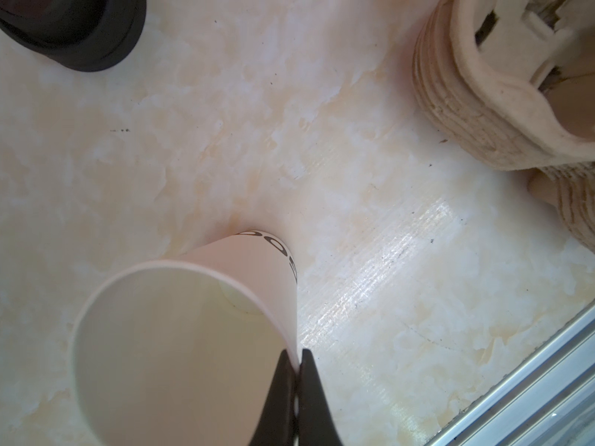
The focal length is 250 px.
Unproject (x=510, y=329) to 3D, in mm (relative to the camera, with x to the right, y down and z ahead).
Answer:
(173, 80, 206)

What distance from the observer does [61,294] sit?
7.93 inches

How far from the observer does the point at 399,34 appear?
17.6 cm

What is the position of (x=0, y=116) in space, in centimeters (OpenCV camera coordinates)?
(-22.2, -7.4, 18.2)

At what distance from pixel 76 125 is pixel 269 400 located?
0.225 meters

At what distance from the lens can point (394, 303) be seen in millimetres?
203

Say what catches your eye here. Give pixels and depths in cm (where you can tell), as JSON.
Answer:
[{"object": "white paper cup", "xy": [182, 340]}, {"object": "metal rail", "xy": [582, 367], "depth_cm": 21.1}]

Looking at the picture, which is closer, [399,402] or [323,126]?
[323,126]

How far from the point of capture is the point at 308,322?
0.205 meters

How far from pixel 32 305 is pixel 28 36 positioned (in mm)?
186

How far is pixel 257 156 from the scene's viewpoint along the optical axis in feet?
0.615

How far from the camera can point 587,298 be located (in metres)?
0.202

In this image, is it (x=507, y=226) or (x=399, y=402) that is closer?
(x=507, y=226)

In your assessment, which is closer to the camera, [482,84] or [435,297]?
[482,84]

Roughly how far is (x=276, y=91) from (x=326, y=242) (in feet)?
0.368

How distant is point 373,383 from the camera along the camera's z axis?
213 millimetres

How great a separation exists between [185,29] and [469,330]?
1.007 ft

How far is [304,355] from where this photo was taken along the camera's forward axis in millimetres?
90
